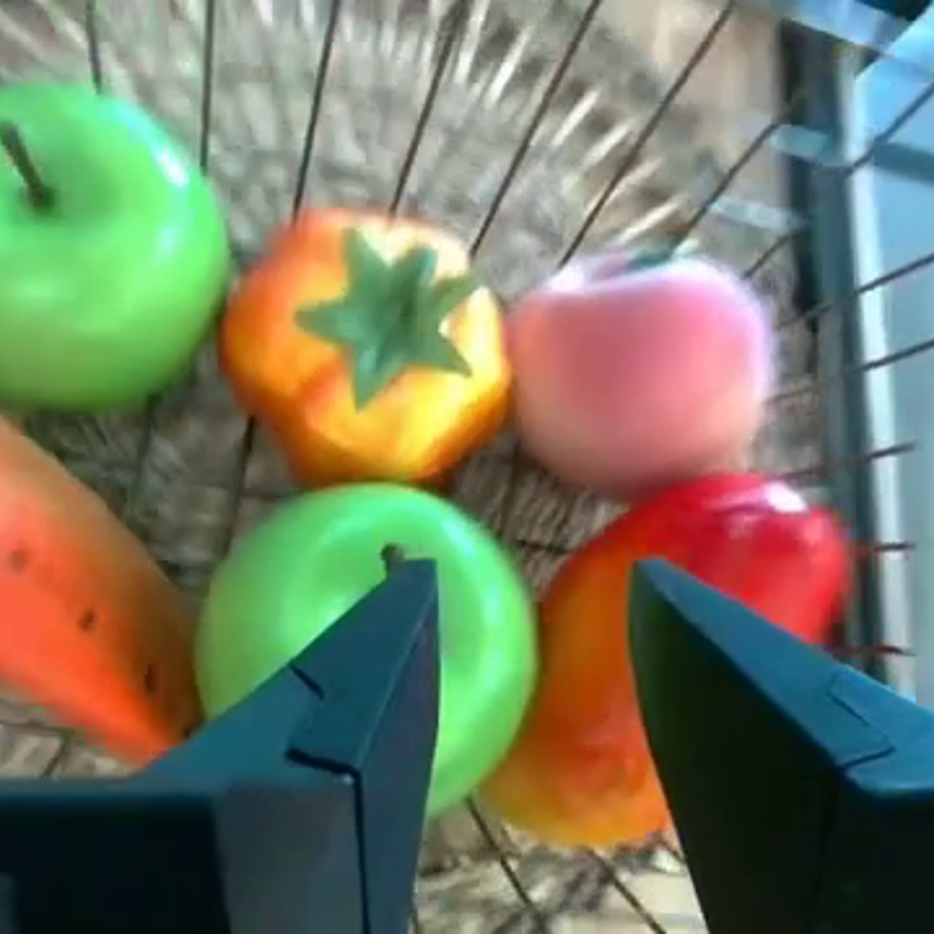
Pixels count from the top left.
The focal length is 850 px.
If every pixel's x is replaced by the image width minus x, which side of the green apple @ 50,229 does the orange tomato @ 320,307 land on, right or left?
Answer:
left
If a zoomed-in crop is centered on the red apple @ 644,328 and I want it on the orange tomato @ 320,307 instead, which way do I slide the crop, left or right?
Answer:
left
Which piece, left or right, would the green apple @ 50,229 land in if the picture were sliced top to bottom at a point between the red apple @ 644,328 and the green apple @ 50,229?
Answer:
left
